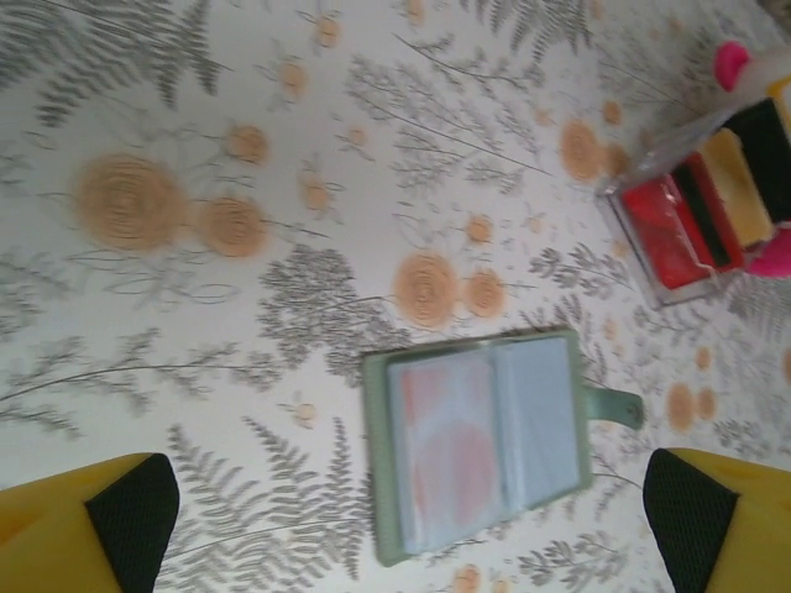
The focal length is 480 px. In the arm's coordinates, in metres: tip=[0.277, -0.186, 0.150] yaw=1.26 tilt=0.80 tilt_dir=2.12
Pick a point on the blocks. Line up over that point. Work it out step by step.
Blocks: pixel (692, 210)
Spot straight below the gripper: (231, 411)
Offset right in the image ≈ 0.300 m
Offset up in the image ≈ 0.123 m
Image right, in the arm's axes = (cos(yaw), sin(yaw)) = (cos(1.26), sin(1.26)) = (0.306, 0.952)
Image up, in the arm's axes = (-sin(yaw), cos(yaw)) = (-0.952, 0.306)
Move = offset right * image right + offset up * image up = 0.300 * (0.306, 0.952) + 0.123 * (-0.952, 0.306) = (-0.025, 0.323) m
Target = tip + move = (0.277, -0.186) + (-0.025, 0.323) = (0.252, 0.137) m
Length of the move = sqrt((-0.025)^2 + 0.323^2) = 0.324 m
Already lined up (within 0.02 m)? 0.324 >= 0.02, so no
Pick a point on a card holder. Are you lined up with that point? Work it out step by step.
Card holder: pixel (476, 439)
Spot straight below the gripper: (231, 411)
Offset right in the image ≈ 0.127 m
Offset up in the image ≈ -0.022 m
Image right, in the arm's axes = (cos(yaw), sin(yaw)) = (cos(1.26), sin(1.26)) = (0.306, 0.952)
Image up, in the arm's axes = (-sin(yaw), cos(yaw)) = (-0.952, 0.306)
Move = offset right * image right + offset up * image up = 0.127 * (0.306, 0.952) + (-0.022) * (-0.952, 0.306) = (0.060, 0.114) m
Target = tip + move = (0.277, -0.186) + (0.060, 0.114) = (0.337, -0.072) m
Length of the move = sqrt(0.060^2 + 0.114^2) = 0.129 m
Lined up (within 0.02 m)? 0.129 >= 0.02, so no
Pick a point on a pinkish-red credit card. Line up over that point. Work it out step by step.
Pinkish-red credit card: pixel (435, 433)
Spot straight below the gripper: (231, 411)
Offset right in the image ≈ 0.099 m
Offset up in the image ≈ -0.017 m
Image right, in the arm's axes = (cos(yaw), sin(yaw)) = (cos(1.26), sin(1.26)) = (0.306, 0.952)
Image up, in the arm's axes = (-sin(yaw), cos(yaw)) = (-0.952, 0.306)
Move = offset right * image right + offset up * image up = 0.099 * (0.306, 0.952) + (-0.017) * (-0.952, 0.306) = (0.046, 0.089) m
Target = tip + move = (0.277, -0.186) + (0.046, 0.089) = (0.323, -0.097) m
Length of the move = sqrt(0.046^2 + 0.089^2) = 0.100 m
Already lined up (within 0.02 m)? 0.100 >= 0.02, so no
